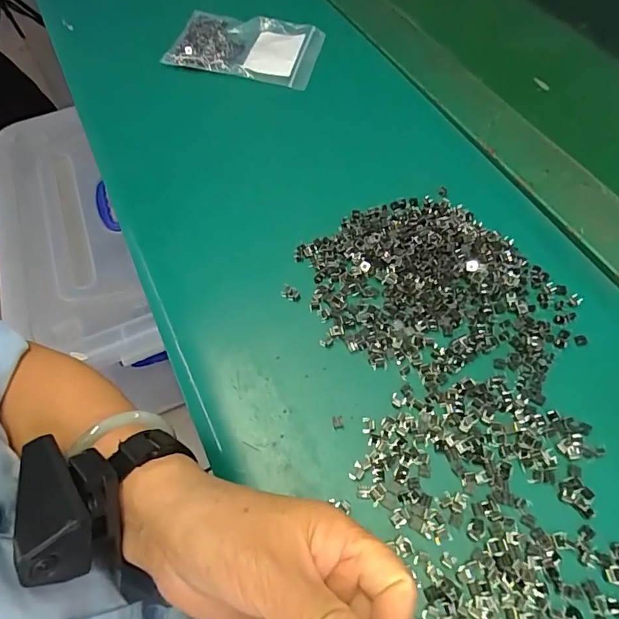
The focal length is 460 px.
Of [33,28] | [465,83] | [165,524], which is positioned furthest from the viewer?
[33,28]

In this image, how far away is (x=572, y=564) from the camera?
0.802 ft

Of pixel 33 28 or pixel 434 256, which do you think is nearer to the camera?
pixel 434 256

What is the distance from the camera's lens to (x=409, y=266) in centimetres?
33.3

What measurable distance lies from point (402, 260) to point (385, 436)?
126 mm

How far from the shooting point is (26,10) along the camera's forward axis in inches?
63.69

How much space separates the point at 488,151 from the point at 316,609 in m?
0.360

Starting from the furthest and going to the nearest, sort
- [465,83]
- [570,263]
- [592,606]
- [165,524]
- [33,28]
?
[33,28] → [465,83] → [570,263] → [592,606] → [165,524]

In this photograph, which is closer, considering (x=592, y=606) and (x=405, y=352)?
(x=592, y=606)

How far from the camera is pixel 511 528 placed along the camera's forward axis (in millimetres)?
254

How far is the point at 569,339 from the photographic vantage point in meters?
0.308

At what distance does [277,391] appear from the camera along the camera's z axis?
301 millimetres

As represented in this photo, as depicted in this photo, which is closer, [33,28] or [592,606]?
[592,606]

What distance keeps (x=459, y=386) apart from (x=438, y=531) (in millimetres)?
85

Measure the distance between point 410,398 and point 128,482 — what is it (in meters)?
0.167

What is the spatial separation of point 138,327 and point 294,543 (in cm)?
58.6

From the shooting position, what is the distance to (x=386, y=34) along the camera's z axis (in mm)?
488

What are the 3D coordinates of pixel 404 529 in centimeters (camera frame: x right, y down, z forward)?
(5.2, 12.0, 25.6)

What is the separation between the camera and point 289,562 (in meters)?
0.193

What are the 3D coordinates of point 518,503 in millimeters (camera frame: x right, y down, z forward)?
(116, 108, 260)

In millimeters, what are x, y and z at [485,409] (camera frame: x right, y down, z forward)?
(108, 61, 284)

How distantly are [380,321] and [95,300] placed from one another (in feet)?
1.992

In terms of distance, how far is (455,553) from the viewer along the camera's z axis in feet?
0.817
